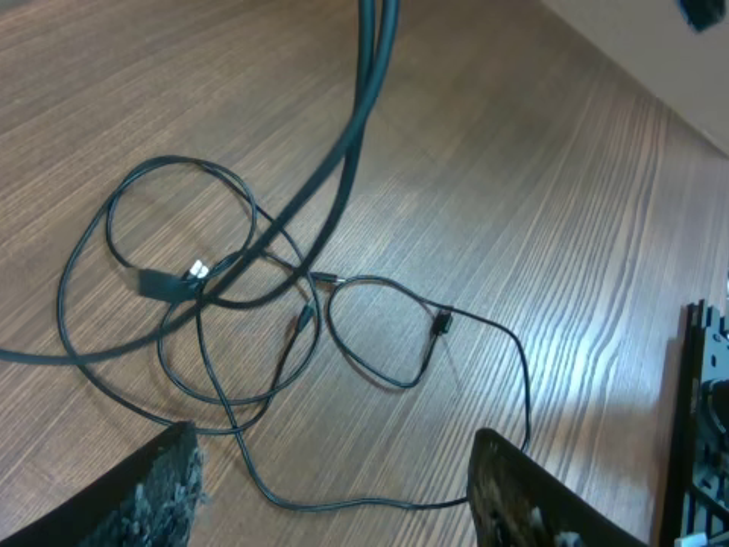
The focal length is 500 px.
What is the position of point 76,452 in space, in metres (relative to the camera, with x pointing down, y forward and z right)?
(0.110, 0.292, -0.177)

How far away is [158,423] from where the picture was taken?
30.4 cm

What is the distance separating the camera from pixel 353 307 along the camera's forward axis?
419 mm

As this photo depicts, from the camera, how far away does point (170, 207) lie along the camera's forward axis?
389 mm

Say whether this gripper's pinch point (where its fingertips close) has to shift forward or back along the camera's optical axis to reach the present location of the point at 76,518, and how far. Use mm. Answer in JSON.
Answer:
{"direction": "back", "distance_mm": 39}

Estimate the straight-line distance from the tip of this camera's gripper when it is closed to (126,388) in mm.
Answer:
274

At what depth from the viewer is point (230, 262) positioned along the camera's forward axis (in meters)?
0.388

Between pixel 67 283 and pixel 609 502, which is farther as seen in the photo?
pixel 609 502

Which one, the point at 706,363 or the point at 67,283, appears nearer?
the point at 67,283

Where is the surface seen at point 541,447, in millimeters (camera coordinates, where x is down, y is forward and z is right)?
(152, 436, 154)

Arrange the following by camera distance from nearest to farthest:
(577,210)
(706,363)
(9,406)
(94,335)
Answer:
(9,406)
(94,335)
(706,363)
(577,210)

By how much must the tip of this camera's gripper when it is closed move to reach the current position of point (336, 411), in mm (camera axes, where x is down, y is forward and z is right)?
(70, 278, -16)

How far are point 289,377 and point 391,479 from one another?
4.22 inches

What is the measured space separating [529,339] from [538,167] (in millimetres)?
239

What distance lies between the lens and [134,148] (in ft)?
1.307

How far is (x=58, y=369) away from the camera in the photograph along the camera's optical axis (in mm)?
307

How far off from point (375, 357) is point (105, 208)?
24.2 cm

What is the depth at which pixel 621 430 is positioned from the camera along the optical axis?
1.586 ft

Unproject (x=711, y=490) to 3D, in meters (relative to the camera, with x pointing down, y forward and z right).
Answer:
(0.197, 0.459, 0.315)

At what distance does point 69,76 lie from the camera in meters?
0.401

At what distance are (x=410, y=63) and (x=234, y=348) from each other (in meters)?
0.422

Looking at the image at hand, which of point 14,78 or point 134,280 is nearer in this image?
point 134,280

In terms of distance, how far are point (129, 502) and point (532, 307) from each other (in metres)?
0.485

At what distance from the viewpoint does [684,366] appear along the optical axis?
559mm

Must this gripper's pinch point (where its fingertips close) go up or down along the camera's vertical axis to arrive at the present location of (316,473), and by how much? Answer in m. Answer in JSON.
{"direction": "down", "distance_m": 0.108}

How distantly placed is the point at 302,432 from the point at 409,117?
1.201 ft

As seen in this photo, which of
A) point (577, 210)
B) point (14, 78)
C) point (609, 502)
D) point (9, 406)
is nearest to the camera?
point (9, 406)
